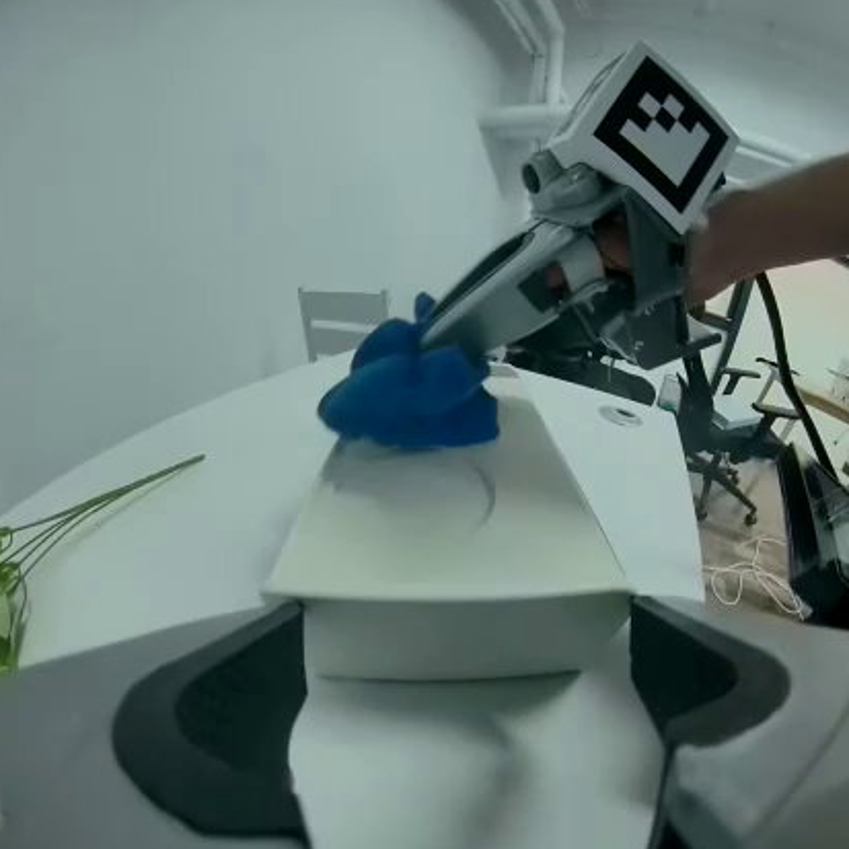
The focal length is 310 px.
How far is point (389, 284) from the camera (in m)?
1.478
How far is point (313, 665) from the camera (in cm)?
12.3
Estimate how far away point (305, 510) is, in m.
0.128
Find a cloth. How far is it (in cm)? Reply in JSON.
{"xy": [405, 397], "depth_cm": 15.7}
